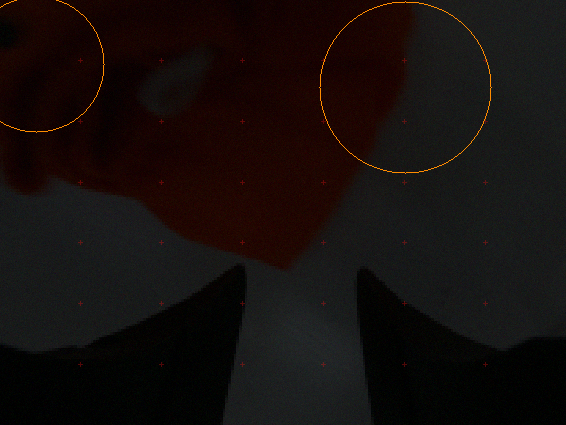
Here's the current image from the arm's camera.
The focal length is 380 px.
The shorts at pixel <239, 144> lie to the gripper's left.
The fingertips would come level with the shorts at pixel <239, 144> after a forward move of 9.6 cm.
